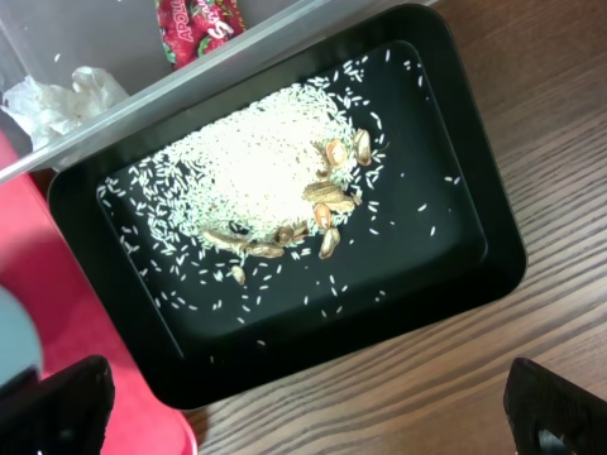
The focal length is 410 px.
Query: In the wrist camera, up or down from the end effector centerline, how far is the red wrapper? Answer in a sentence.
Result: Moving 0.081 m up aligns it.
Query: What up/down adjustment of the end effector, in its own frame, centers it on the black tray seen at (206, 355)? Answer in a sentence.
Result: Go 0.156 m down.
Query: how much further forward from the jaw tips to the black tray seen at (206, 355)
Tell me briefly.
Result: Roughly 0.179 m.
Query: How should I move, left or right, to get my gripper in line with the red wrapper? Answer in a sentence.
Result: I'm going with left.
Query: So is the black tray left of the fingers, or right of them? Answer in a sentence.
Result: That's left.
